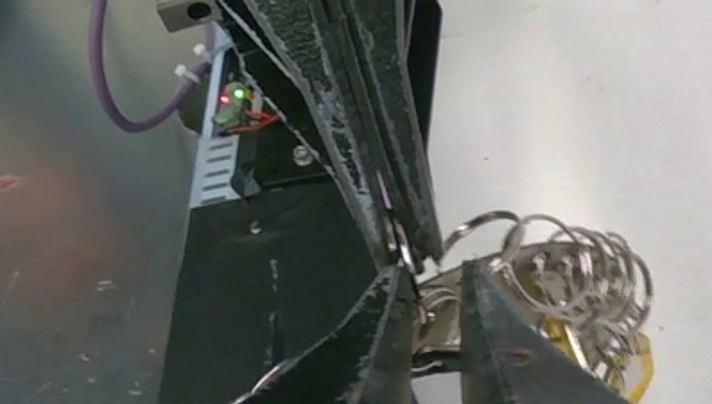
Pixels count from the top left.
depth order pixel (415,155) vs pixel (72,31) - farther: Pixel (72,31).
pixel (607,160) observed depth: 17.1 inches.
d(pixel (415,155), pixel (639,189)): 12.0 inches.
pixel (673,26) depth (from camera): 18.8 inches.
